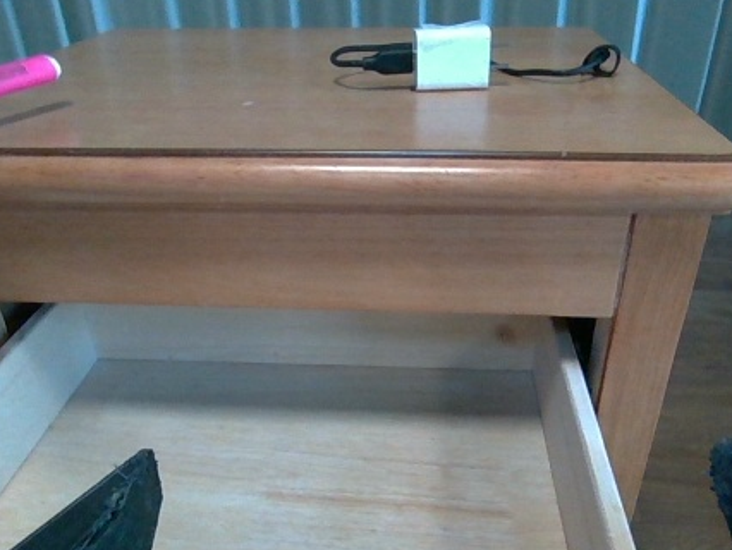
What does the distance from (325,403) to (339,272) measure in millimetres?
147

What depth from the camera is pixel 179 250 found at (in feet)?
1.210

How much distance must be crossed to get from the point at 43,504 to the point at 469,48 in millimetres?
386

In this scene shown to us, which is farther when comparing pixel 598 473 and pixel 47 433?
pixel 47 433

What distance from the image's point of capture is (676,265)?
0.351 meters

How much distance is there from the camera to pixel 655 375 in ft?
1.265

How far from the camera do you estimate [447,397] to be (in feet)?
1.577

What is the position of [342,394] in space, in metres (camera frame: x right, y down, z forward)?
(-0.017, 0.086, 0.488)

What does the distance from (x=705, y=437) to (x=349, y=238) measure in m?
0.749

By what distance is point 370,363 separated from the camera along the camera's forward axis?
516mm

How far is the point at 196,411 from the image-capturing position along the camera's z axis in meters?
0.479

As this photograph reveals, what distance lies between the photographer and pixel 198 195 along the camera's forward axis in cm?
34.1

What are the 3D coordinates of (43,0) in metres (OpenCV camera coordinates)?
(-0.677, -0.576, 1.469)

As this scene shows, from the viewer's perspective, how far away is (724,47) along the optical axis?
5.246ft

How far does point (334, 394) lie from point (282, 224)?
0.175 m

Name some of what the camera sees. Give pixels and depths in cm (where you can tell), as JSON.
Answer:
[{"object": "black cable", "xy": [372, 59]}, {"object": "white charger", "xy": [452, 55], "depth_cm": 44.6}]

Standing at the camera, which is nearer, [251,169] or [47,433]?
[251,169]
